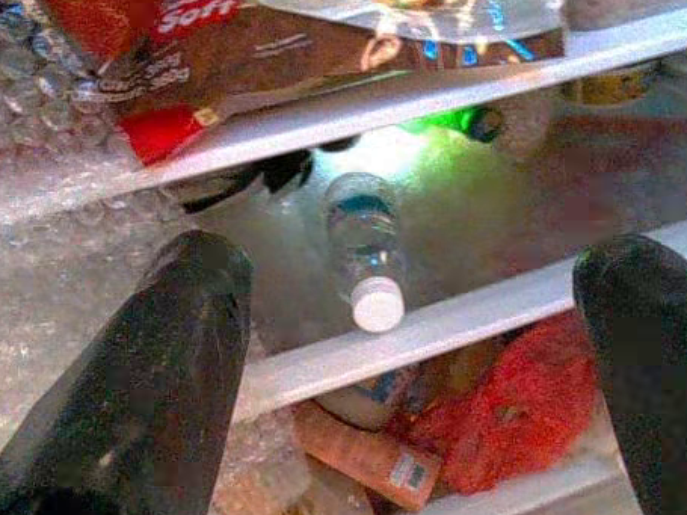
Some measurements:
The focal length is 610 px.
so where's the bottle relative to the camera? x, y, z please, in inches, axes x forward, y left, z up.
(17.2, 0.5, 1.2)
